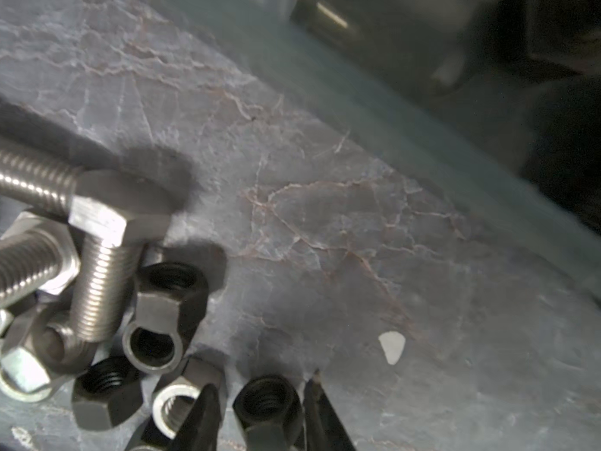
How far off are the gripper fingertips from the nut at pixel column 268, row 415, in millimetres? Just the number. 6
